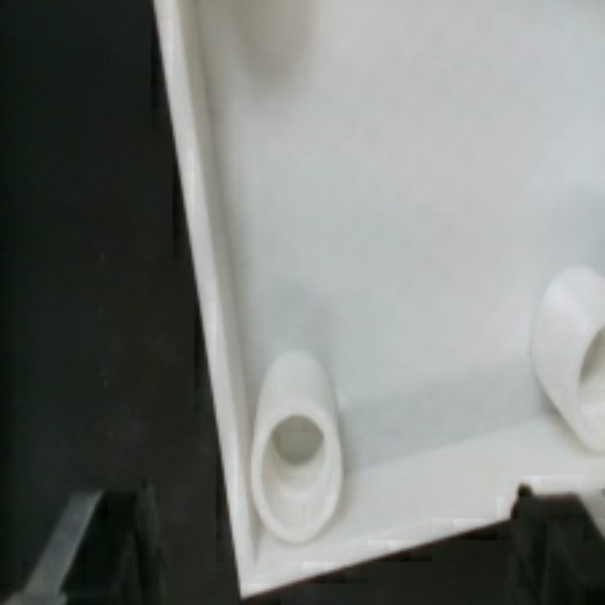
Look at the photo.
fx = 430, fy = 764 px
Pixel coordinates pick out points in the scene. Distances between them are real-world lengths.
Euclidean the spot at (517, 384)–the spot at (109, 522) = 16.1 cm.
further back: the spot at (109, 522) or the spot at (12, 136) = The spot at (12, 136).
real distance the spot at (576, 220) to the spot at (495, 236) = 3.2 cm.
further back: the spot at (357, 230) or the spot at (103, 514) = The spot at (357, 230).
